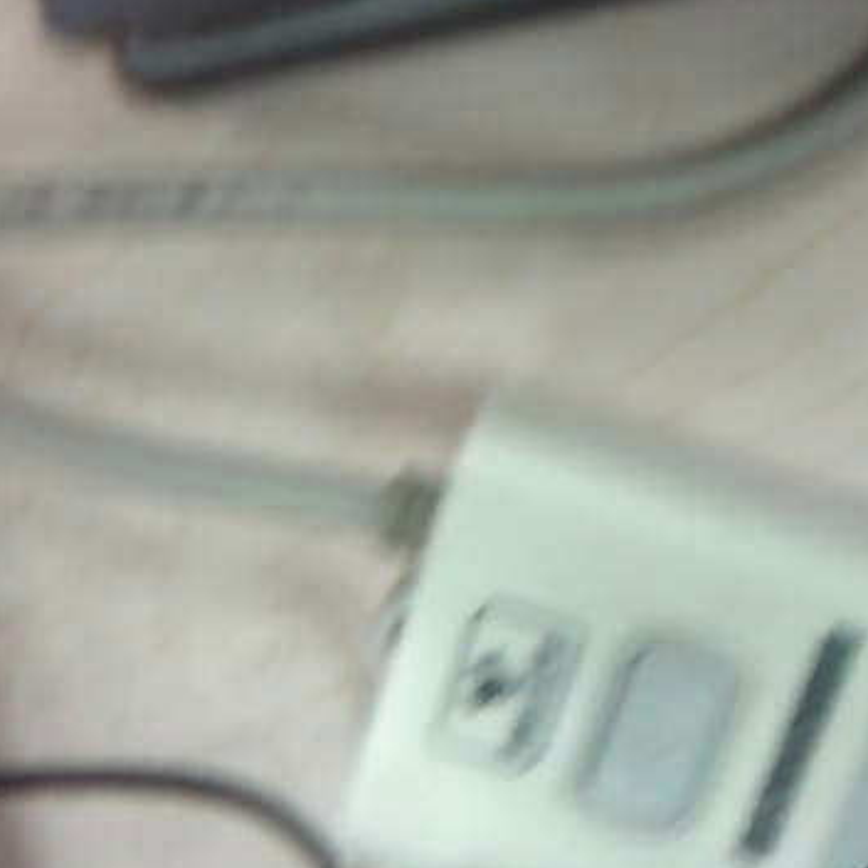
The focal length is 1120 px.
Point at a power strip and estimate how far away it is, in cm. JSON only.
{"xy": [824, 785], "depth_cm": 12.9}
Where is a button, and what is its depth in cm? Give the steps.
Location: (657, 736)
Edge pixels: (629, 823), (693, 644)
Span in pixels = √((693 - 629)² + (823 - 644)²) = 190 px
Real span ≈ 2.3 cm
Depth = focal length × real span / span in pixels = 1120 × 2.3 / 190 = 13.6 cm
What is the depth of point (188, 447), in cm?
15.7
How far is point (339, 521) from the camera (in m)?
0.156
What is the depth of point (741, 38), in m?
0.144
